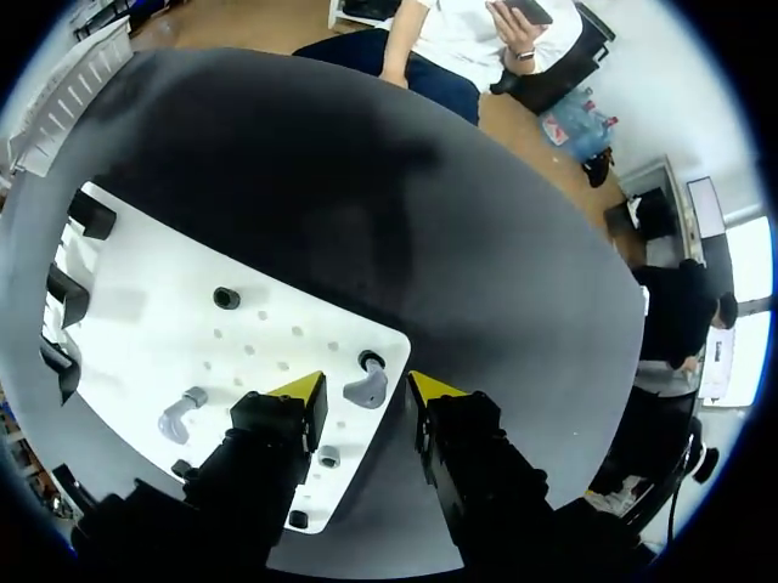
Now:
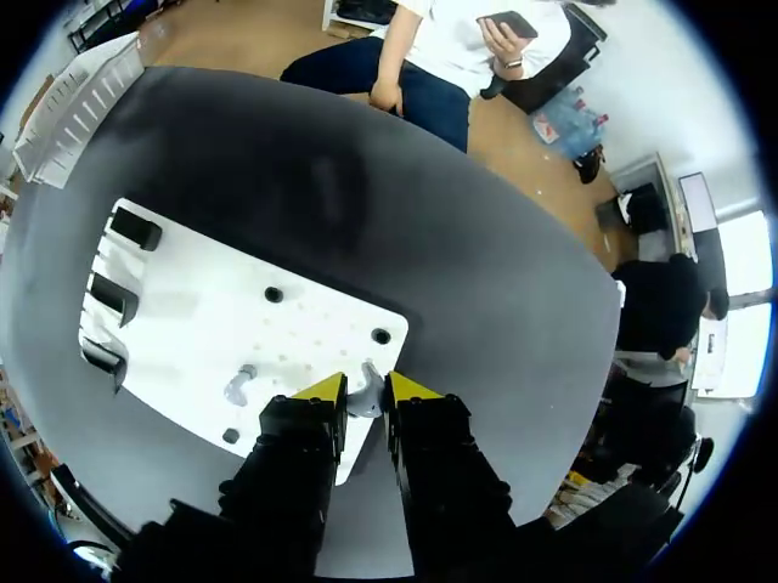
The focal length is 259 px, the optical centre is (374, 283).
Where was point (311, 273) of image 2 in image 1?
[279, 273]
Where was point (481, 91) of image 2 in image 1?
[491, 86]
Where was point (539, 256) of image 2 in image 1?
[566, 258]
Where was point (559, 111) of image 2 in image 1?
[569, 112]
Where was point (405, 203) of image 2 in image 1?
[407, 184]
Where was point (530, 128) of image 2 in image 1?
[539, 129]
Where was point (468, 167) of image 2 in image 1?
[485, 147]
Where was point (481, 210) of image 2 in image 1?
[502, 199]
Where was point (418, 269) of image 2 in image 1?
[424, 268]
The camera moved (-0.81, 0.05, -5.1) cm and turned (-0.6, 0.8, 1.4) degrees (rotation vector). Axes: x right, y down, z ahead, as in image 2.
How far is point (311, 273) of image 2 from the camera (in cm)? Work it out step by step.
Same point in image 1: (279, 273)
Lens distortion: small
Corrected for the turn = (279, 273) rotated by (0.6, -0.8, -1.4) degrees = (275, 273)
Shift in x = 275 - 311 = -36 px
Pixels from centre = 275 - 374 = -99 px
Depth = (focal length × move right - pixels from centre × move ahead) / shift = (259 × (-0.81) - (-99) × (-5.1)) / (-36) = (-209.79 - 504.9) / (-36) = -714.69 / (-36) = 19.9 cm
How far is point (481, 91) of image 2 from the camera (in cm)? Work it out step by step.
Same point in image 1: (491, 86)
Lens distortion: too large to triangulate
Depth by eye ≈ 61.6 cm
